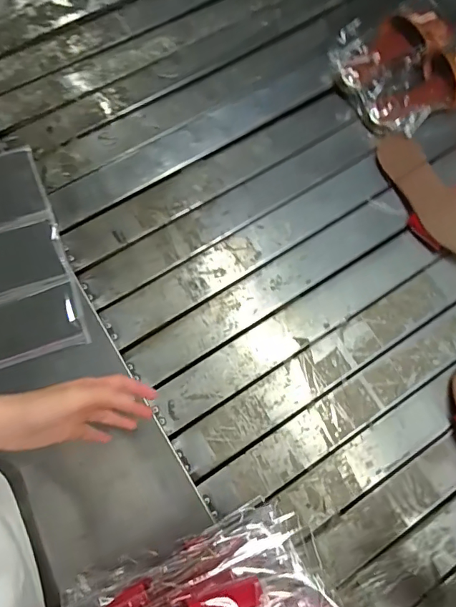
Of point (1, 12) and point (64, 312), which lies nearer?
point (64, 312)

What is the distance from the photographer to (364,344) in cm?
63.3

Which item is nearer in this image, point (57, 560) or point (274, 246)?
point (57, 560)

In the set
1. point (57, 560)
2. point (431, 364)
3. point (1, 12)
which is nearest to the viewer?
point (57, 560)

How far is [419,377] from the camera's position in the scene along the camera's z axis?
0.623 metres

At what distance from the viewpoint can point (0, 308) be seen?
0.589 metres

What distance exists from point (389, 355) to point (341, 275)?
13.4 cm

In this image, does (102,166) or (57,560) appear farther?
(102,166)

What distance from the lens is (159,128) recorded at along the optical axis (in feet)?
2.312

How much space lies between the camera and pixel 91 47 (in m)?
0.747

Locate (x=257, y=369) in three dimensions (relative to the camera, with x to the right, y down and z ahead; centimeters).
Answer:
(4.1, 9.3, 61.5)

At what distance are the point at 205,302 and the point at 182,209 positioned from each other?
0.496 ft

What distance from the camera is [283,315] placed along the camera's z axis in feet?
2.101

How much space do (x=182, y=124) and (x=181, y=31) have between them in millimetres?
197

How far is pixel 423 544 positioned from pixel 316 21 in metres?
0.846

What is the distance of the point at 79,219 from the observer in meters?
0.659

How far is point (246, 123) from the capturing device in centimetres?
71.9

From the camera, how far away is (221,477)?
57.5 centimetres

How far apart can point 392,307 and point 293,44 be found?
1.614 ft

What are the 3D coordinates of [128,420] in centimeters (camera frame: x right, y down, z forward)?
(-11.2, 13.2, 49.6)

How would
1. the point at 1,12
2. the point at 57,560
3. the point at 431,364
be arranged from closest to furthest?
the point at 57,560 → the point at 431,364 → the point at 1,12

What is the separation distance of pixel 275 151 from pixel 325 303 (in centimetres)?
26.1

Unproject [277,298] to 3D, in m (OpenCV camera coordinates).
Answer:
(0.072, -0.007, 0.645)
